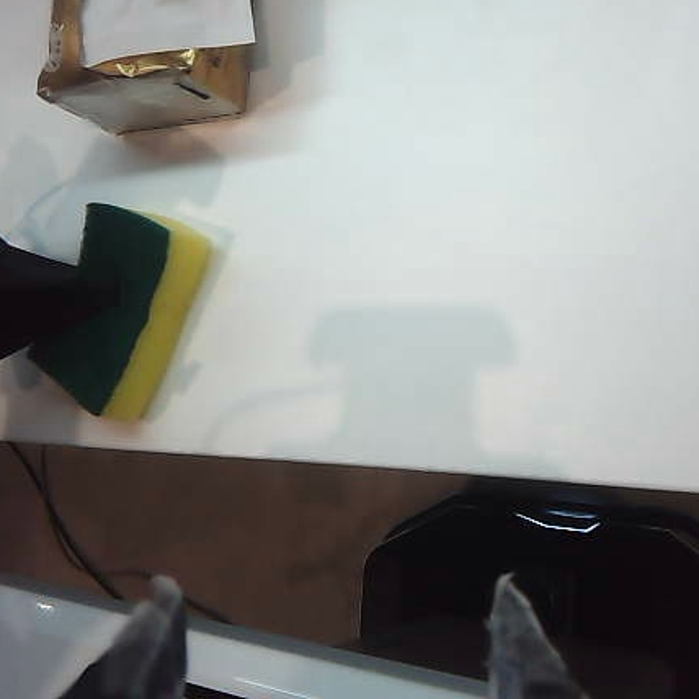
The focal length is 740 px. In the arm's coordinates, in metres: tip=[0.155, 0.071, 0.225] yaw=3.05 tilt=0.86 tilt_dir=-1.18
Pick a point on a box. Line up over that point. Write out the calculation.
Box: at (193, 85)
Spot straight below the gripper: (656, 501)
Error right in the image ≈ -0.200 m
Error up in the image ≈ 0.186 m
Image right, in the arm's axes = (cos(yaw), sin(yaw)) = (cos(3.05), sin(3.05)) = (-0.996, 0.091)
Image up, in the arm's axes = (-sin(yaw), cos(yaw)) = (-0.091, -0.996)
Move = error right × image right + error up × image up = -0.200 × (-0.996, 0.091) + 0.186 × (-0.091, -0.996) = (0.182, -0.203) m
New position = tip + move = (0.155, 0.071) + (0.182, -0.203) = (0.337, -0.132) m
Distance to move = √(0.182² + (-0.203)²) = 0.273 m
Lined up before the move (within 0.02 m)? 0.273 ≥ 0.02, so no
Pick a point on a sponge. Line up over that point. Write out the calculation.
Sponge: at (110, 360)
Spot straight below the gripper: (656, 501)
Error right in the image ≈ -0.259 m
Error up in the image ≈ 0.057 m
Image right, in the arm's axes = (cos(yaw), sin(yaw)) = (cos(3.05), sin(3.05)) = (-0.996, 0.091)
Image up, in the arm's axes = (-sin(yaw), cos(yaw)) = (-0.091, -0.996)
Move = error right × image right + error up × image up = -0.259 × (-0.996, 0.091) + 0.057 × (-0.091, -0.996) = (0.253, -0.080) m
New position = tip + move = (0.155, 0.071) + (0.253, -0.080) = (0.408, -0.009) m
Distance to move = √(0.253² + (-0.080)²) = 0.265 m
Lined up before the move (within 0.02 m)? 0.265 ≥ 0.02, so no
